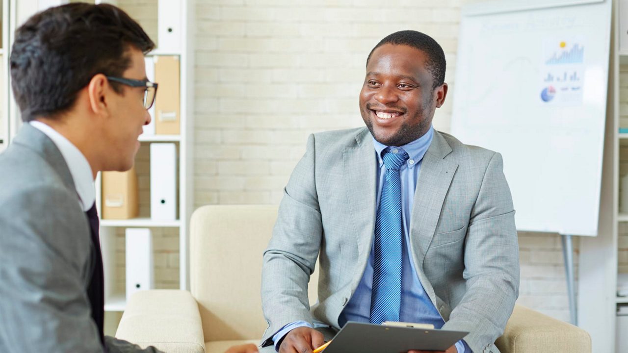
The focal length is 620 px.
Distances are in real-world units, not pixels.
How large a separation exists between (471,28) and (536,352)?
1.94 meters

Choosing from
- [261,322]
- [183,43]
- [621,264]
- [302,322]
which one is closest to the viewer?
[302,322]

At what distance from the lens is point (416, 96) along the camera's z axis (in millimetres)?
1697

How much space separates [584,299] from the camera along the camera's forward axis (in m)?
3.17

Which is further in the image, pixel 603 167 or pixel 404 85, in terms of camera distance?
pixel 603 167

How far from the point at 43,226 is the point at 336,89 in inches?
102

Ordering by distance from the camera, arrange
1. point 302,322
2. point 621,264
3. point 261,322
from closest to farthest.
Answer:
1. point 302,322
2. point 261,322
3. point 621,264

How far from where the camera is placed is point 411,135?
1.72 m

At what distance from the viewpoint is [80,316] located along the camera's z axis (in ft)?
2.64

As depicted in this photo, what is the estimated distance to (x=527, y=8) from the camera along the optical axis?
2.97 metres

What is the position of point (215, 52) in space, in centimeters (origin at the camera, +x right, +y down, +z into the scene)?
(-51, -64, 321)

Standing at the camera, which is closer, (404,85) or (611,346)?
(404,85)

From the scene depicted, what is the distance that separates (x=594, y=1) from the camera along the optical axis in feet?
9.39

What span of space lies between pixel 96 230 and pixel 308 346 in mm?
636

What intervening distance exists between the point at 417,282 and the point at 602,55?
181cm

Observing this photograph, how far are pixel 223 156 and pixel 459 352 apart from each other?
2.02 meters

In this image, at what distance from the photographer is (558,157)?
2.91 metres

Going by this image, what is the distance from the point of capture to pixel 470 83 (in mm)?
3068

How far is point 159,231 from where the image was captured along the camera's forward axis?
3.27m

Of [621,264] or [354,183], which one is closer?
[354,183]

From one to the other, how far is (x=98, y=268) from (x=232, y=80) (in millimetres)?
2320

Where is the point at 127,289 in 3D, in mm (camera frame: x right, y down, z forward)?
(-870, 531, 2891)

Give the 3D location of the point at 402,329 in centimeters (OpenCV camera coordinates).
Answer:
(17, 30, 122)
